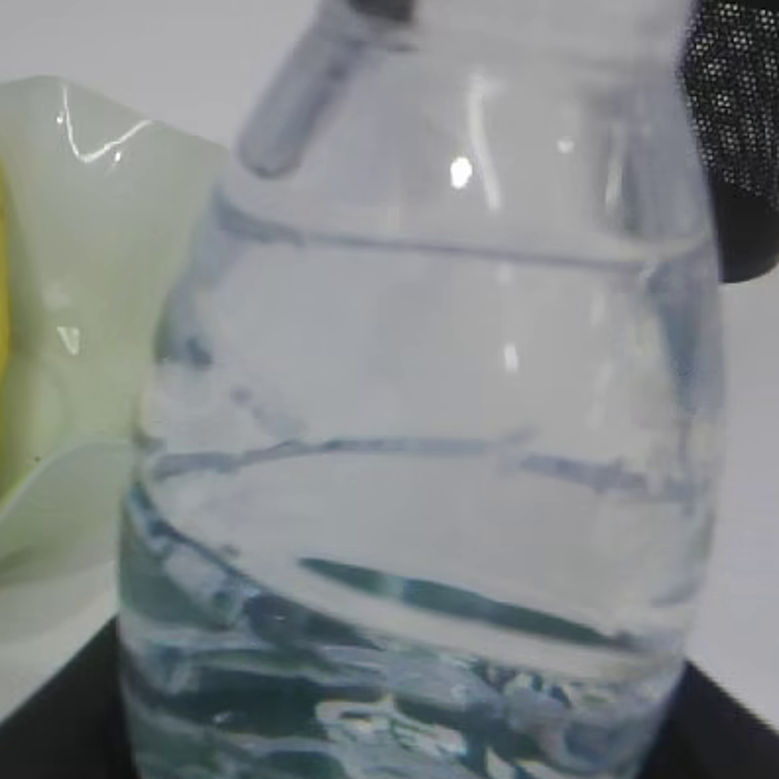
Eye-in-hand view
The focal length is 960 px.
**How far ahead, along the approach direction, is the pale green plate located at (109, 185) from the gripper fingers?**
0.205 metres.

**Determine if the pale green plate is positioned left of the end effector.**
Yes.

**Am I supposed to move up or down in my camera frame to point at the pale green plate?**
Up.

